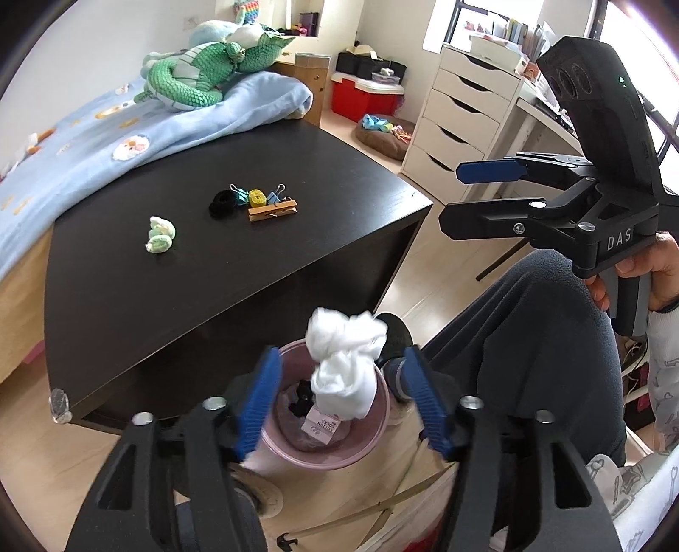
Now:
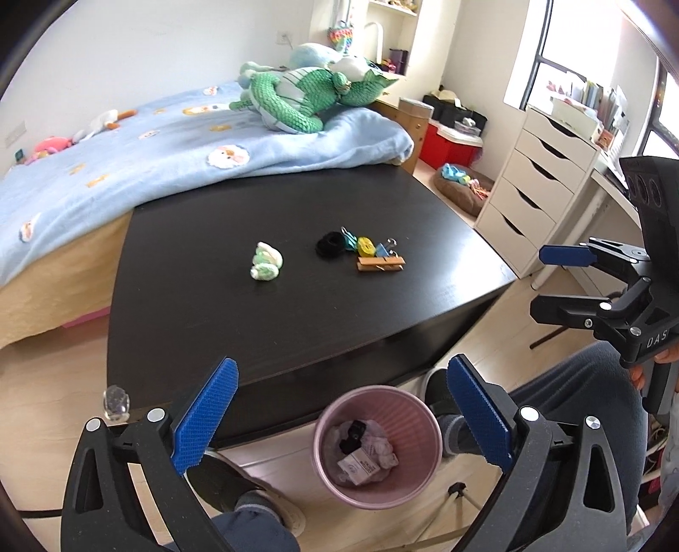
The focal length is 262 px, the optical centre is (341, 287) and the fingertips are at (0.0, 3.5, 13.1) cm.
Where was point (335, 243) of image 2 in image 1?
[224, 201]
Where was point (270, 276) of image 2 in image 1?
[166, 247]
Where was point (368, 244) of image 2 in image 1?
[258, 195]
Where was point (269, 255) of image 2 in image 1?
[161, 227]
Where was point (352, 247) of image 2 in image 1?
[243, 201]
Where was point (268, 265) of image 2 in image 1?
[160, 236]
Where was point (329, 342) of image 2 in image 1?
[226, 295]
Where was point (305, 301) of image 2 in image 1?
[200, 263]
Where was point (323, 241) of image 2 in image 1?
[213, 202]
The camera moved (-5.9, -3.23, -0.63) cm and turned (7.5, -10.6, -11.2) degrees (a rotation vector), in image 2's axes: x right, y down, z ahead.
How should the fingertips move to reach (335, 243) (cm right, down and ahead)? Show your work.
In image 1: (224, 201)
Lens distortion: too large to triangulate
Estimated depth ≈ 34.4 cm
Right of the camera ≈ -0.9 cm
Down from the camera ≈ -5.9 cm
Offset = (right, down, depth) − fingertips = (-0.9, -5.9, 34.4) − (0.0, 3.5, 13.1) = (-0.9, -9.4, 21.3) cm
Would the fingertips close on that exact spot? no
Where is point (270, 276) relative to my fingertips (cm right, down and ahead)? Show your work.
In image 1: (166, 247)
Lens distortion: too large to triangulate
Estimated depth ≈ 29.2 cm
Right of the camera ≈ -8.1 cm
Down from the camera ≈ -1.2 cm
Offset = (right, down, depth) − fingertips = (-8.1, -1.2, 29.2) − (0.0, 3.5, 13.1) = (-8.1, -4.7, 16.1) cm
Would the fingertips close on that exact spot? no
